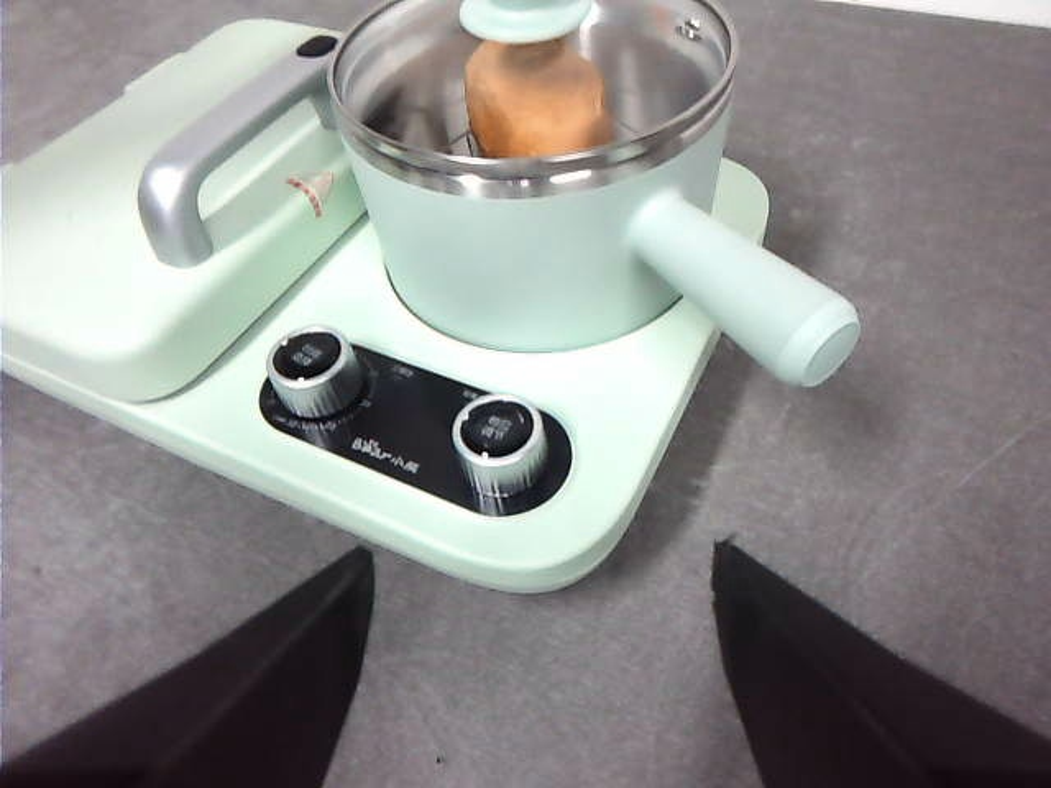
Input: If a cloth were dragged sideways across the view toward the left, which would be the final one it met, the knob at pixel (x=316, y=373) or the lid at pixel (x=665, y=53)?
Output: The knob.
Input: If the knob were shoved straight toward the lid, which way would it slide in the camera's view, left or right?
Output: Right.
